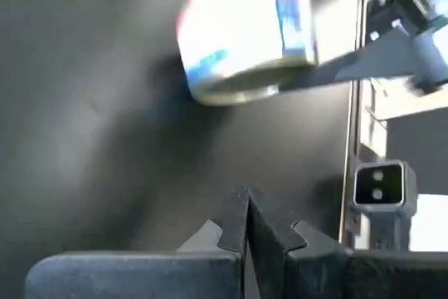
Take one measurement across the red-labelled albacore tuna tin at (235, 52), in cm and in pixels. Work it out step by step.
Real size ≈ 7.2 cm
Opposite edges: (180, 52), (315, 52)
Size in the image = 315 − 180 = 135 px
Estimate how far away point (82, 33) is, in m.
0.152
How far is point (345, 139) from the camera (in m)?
0.285
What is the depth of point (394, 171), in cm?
23.4
